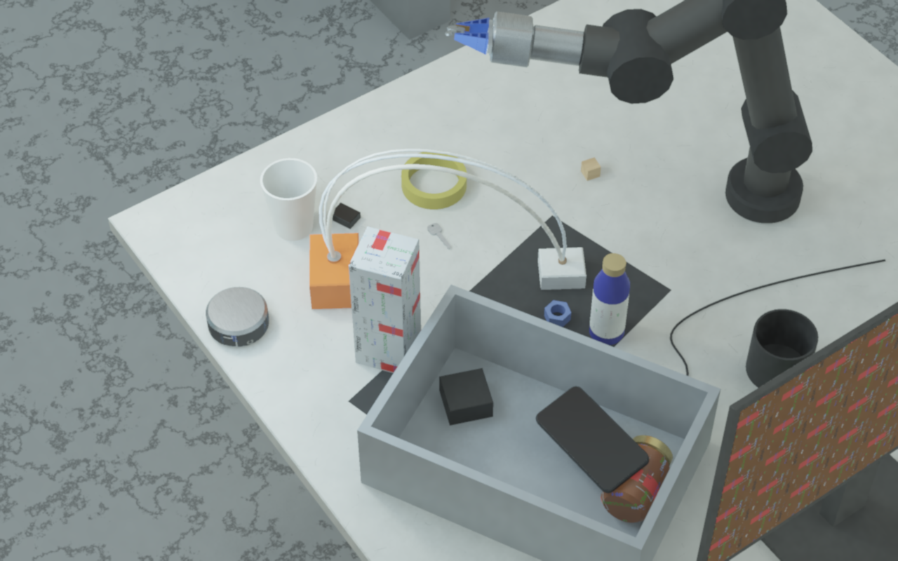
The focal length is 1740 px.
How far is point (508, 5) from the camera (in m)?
3.943
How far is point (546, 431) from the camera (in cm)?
222.8
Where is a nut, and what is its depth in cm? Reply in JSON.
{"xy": [560, 308], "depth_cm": 241.7}
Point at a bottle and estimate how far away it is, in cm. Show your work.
Pixel: (610, 301)
Endpoints: (593, 297), (628, 300)
Size in the image = sqrt((628 - 593)^2 + (300 - 297)^2) = 35 px
Physical size: about 4.7 cm
Depth = focal length * physical size / size in the image = 1740 * 4.7 / 35 = 233.7 cm
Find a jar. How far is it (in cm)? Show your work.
Pixel: (641, 484)
Endpoints: (617, 518), (657, 438)
Size in the image = sqrt((657 - 617)^2 + (518 - 438)^2) = 89 px
Physical size: about 11.4 cm
Depth = focal length * physical size / size in the image = 1740 * 11.4 / 89 = 222.9 cm
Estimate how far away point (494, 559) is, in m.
2.175
